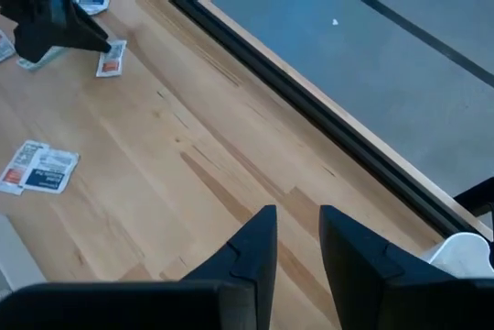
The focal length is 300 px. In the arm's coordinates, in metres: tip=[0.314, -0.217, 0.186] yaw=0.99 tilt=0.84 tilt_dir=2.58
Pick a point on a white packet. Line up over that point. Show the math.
White packet: pixel (8, 186)
Spot straight below the gripper: (290, 278)
Gap right in the image ≈ -0.304 m
Gap up in the image ≈ 0.091 m
Image right, in the arm's axes = (cos(yaw), sin(yaw)) = (cos(0.99), sin(0.99)) = (0.549, 0.836)
Image up, in the arm's axes = (-sin(yaw), cos(yaw)) = (-0.836, 0.549)
Move = gap right × image right + gap up × image up = -0.304 × (0.549, 0.836) + 0.091 × (-0.836, 0.549) = (-0.243, -0.204) m
Goal = tip + move = (0.314, -0.217) + (-0.243, -0.204) = (0.071, -0.421) m
Length of the move = √((-0.243)² + (-0.204)²) = 0.317 m
Lined up already (within 0.02 m)? 0.317 ≥ 0.02, so no
